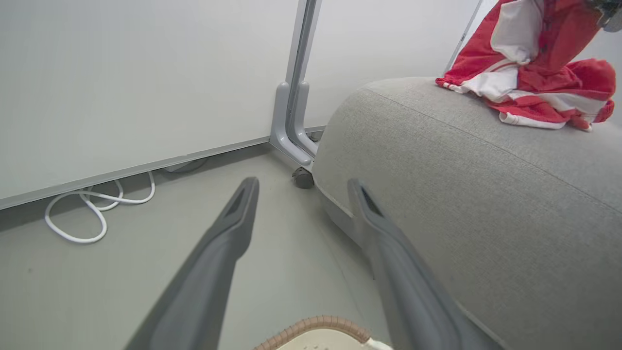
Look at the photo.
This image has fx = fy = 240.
- Can you see whether the surface at (551,288) or the surface at (365,291) is farther from the camera?
- The surface at (365,291)
- At what distance from the camera does the surface at (311,60) appear? Report lengths in millimetres.
- 665 mm
- From the surface at (401,119), how far is the surface at (180,113)? Report lengths in millimetres.
- 433 mm
